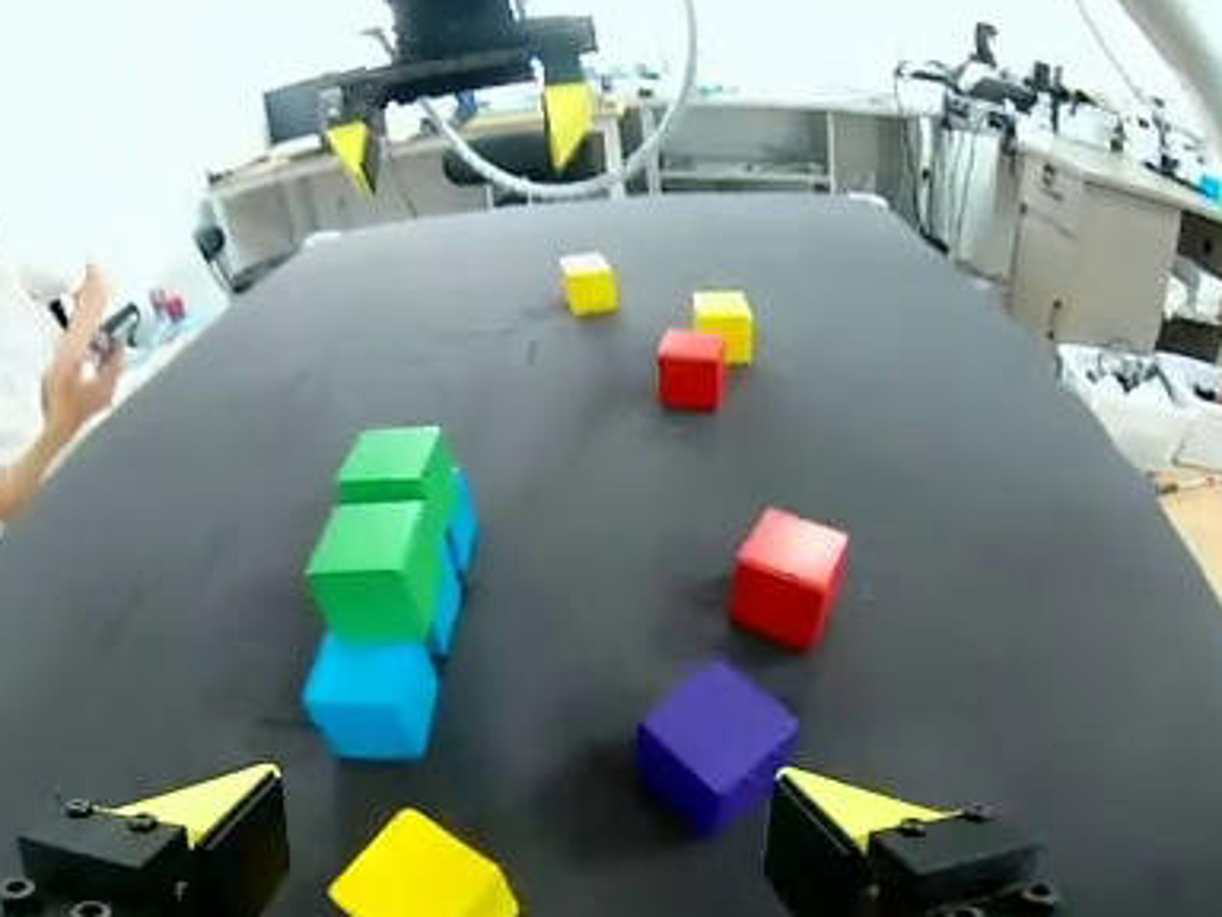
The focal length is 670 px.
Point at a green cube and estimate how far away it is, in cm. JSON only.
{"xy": [377, 565], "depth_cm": 18.1}
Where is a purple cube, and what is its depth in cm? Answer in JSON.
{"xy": [717, 743], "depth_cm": 15.6}
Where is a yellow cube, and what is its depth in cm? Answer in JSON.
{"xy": [424, 893], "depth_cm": 13.7}
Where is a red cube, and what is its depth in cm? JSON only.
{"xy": [787, 565], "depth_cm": 19.7}
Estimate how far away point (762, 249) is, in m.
0.50
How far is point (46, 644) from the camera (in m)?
0.26
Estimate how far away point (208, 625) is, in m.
0.26
